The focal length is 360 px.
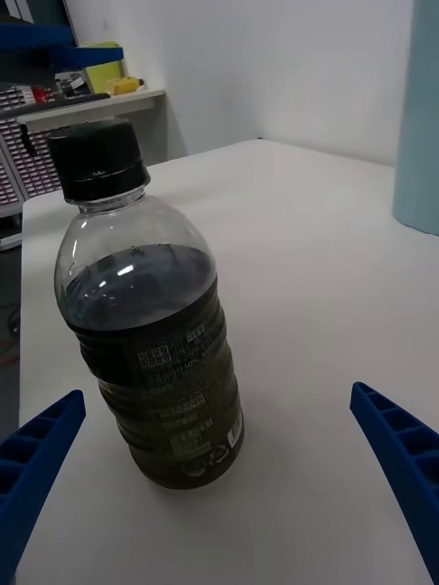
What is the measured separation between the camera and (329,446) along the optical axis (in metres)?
0.207

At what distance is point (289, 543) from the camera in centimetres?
16.9

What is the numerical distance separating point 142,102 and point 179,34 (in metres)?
0.469

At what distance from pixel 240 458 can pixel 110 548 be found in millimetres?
81

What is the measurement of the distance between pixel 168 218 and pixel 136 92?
67.13 inches

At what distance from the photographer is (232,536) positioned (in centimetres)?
17.5

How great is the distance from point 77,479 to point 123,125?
19.7 centimetres

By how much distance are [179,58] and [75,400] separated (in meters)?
1.370

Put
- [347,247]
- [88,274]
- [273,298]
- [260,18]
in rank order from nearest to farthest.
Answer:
[88,274]
[273,298]
[347,247]
[260,18]

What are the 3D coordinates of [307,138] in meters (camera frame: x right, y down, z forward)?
(0.201, -0.343, 0.781)

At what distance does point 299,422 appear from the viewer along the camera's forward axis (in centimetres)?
22.3

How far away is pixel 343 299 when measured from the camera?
32.1 centimetres

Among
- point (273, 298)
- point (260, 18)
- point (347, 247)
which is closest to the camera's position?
point (273, 298)

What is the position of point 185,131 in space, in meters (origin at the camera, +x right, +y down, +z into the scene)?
(-0.119, -0.641, 1.398)

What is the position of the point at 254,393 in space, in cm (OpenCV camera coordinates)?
(2.7, 6.8, 24.8)

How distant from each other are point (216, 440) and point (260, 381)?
0.258 ft

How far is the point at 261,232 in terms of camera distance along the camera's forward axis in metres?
0.461

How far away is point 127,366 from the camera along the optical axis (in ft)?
0.473

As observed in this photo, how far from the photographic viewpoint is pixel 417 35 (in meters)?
0.333

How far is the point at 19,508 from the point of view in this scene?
0.090m

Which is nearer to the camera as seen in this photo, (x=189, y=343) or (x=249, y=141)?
(x=189, y=343)

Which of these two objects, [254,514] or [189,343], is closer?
[189,343]
